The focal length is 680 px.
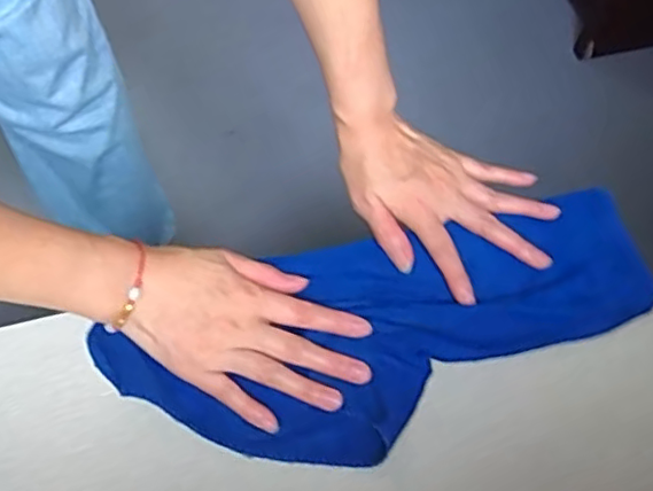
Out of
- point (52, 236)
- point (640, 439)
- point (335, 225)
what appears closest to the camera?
point (52, 236)

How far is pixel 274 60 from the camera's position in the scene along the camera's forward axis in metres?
1.333

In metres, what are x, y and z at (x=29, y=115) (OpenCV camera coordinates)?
(-0.284, -0.125, 0.654)

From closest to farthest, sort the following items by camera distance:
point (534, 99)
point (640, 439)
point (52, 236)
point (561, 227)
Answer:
point (52, 236), point (640, 439), point (561, 227), point (534, 99)

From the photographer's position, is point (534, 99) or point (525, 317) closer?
point (525, 317)

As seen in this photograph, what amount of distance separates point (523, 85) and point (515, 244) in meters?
1.174

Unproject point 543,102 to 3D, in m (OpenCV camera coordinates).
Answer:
(0.498, -0.328, 1.560)

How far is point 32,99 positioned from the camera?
2.020ft

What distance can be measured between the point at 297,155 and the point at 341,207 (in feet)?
0.436

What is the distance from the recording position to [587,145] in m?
1.547

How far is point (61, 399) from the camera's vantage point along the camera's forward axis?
46.4 cm

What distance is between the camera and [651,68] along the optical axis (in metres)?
1.419

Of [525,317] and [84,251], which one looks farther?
[525,317]

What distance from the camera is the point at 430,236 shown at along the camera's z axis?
1.691 feet

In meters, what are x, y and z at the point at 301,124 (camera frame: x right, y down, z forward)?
(-0.049, -0.233, 1.312)

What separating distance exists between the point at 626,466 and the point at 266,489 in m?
0.237

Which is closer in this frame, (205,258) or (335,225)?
(205,258)

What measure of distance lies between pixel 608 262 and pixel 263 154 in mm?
874

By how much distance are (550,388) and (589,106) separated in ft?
3.930

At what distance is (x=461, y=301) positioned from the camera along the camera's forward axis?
497mm

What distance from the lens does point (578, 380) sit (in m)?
0.477

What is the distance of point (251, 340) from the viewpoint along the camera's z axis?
1.498ft

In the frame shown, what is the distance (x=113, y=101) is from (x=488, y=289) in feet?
1.392
